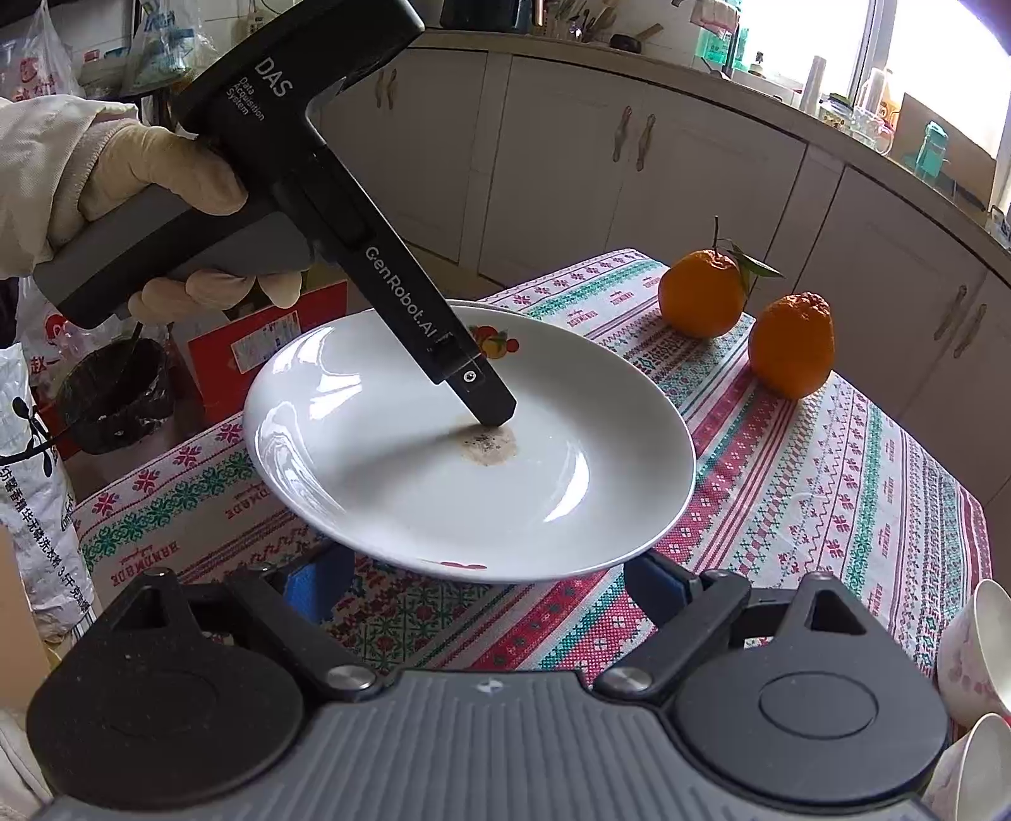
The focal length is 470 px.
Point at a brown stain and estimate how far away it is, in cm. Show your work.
Location: (486, 446)
Edge pixels: (460, 445), (517, 445)
Span in pixels = 517 − 460 = 57 px
Physical span ≈ 2.1 cm
Depth = focal length × physical span ÷ span in pixels = 470 × 2.1 ÷ 57 = 17.3 cm
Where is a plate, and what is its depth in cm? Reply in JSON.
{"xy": [377, 454], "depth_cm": 16.3}
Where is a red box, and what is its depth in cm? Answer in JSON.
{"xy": [229, 354], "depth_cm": 67.9}
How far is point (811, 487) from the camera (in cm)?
28.4
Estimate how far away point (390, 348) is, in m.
0.196
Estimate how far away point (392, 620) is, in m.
0.186
